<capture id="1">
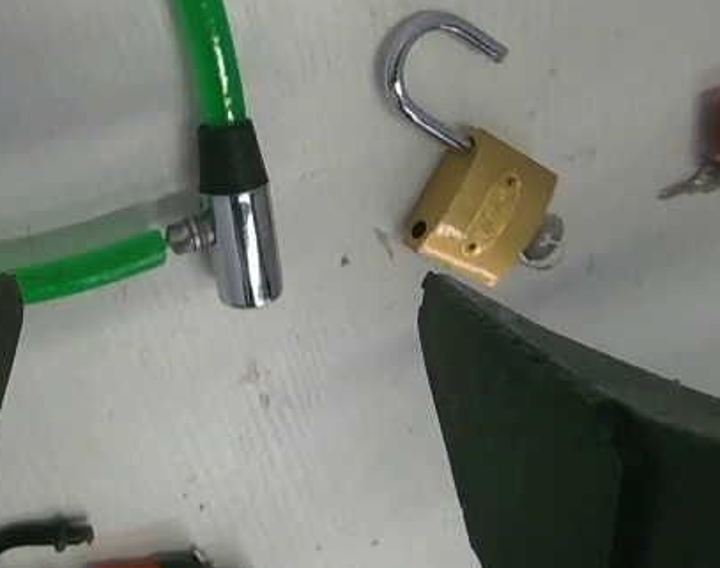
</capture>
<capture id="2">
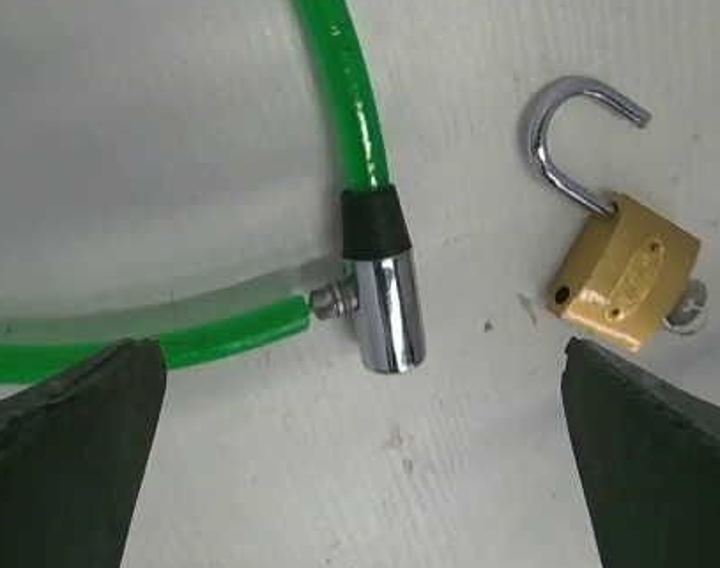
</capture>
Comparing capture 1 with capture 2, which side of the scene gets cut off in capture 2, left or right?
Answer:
right
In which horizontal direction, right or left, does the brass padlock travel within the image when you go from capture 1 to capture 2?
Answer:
right
